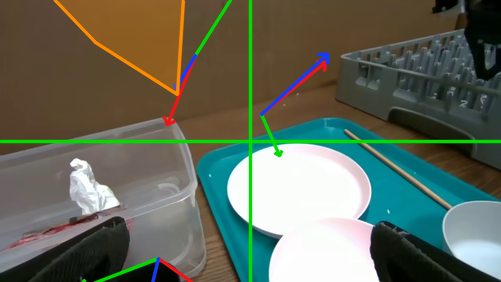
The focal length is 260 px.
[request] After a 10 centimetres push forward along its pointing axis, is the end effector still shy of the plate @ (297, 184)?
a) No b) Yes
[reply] b)
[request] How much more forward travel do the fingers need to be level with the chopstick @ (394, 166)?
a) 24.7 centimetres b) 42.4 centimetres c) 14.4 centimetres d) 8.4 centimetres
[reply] a)
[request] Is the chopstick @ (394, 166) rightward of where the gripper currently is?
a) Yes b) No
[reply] a)
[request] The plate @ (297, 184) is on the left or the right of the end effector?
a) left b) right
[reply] b)
